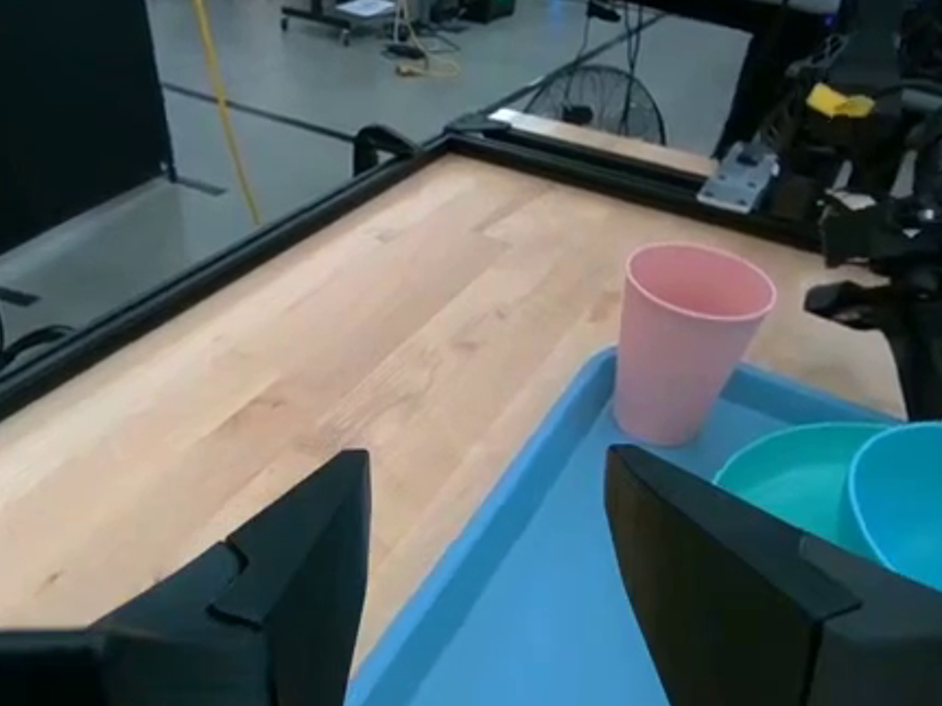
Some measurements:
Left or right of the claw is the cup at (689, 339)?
Right

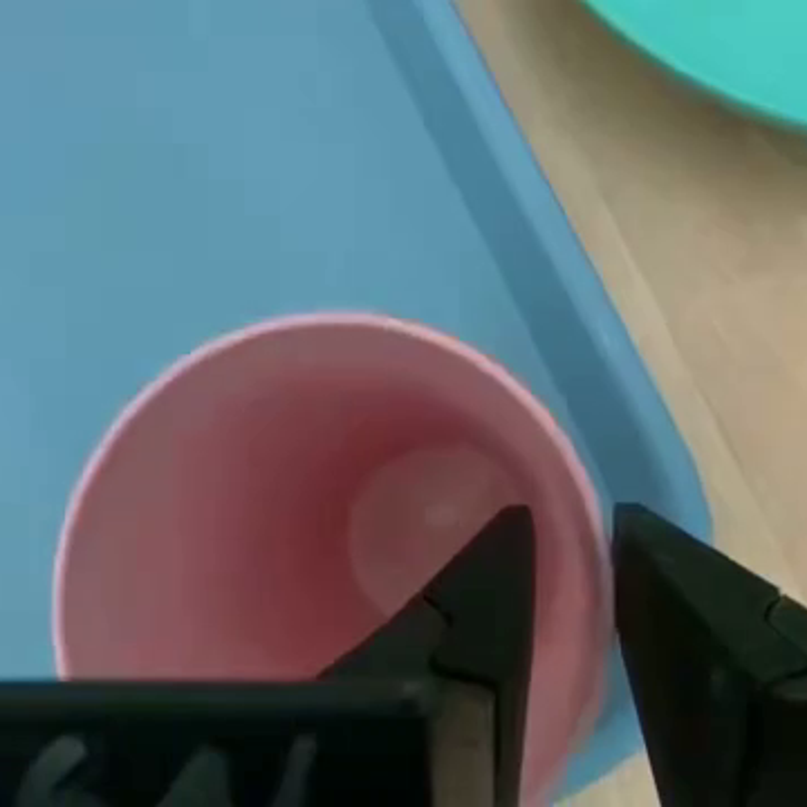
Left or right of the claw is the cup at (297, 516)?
Left

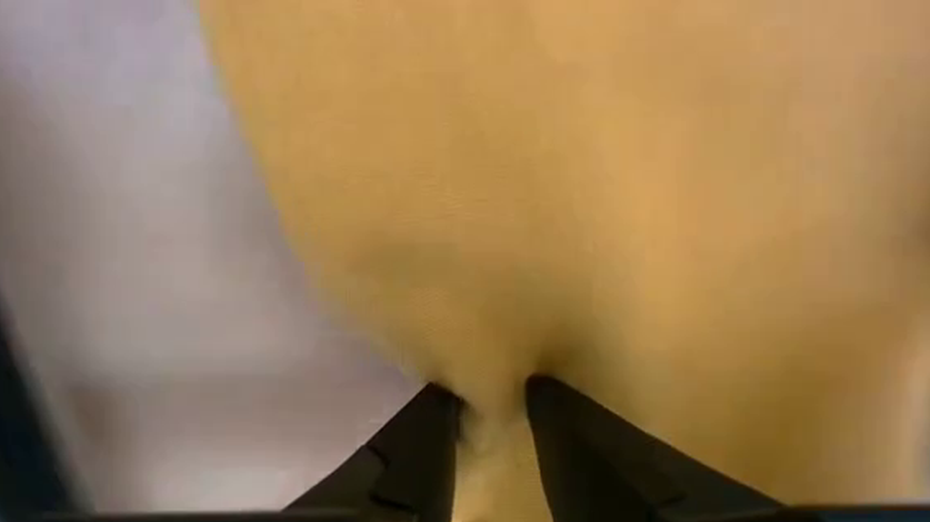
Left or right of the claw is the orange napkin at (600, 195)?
Right

